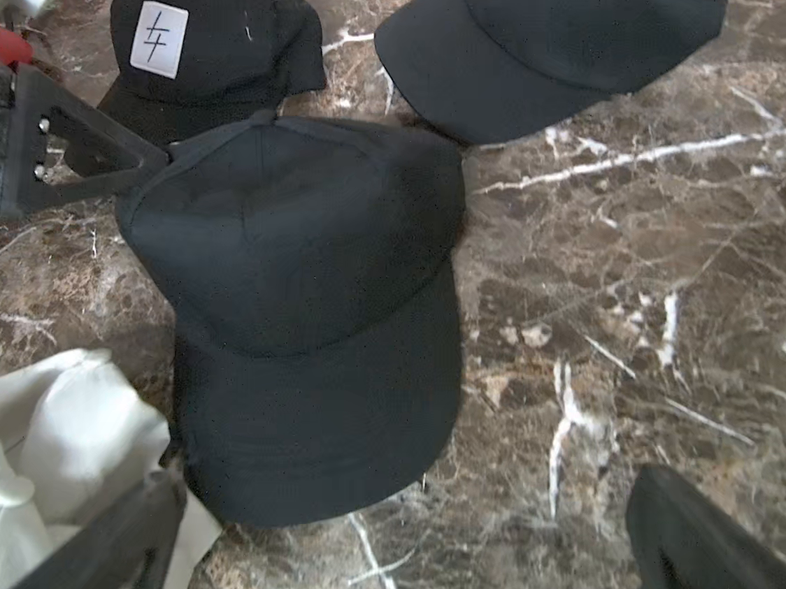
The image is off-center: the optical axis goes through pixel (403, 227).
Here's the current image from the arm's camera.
How far is the brim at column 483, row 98 from the closed-fingertip point along each camera axis (x right, y down, z forward)? Report x, y, z in cm, measured from the fingertips. (5.3, -13.5, 24.0)
